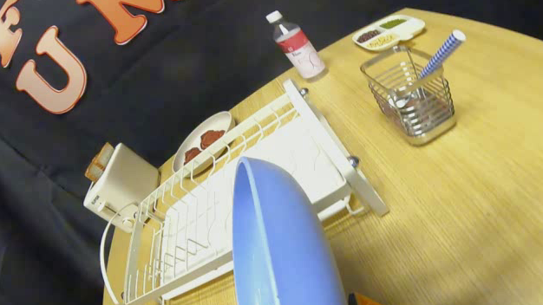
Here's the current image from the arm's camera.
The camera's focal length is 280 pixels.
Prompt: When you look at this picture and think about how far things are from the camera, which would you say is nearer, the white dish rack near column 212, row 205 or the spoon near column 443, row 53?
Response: The spoon

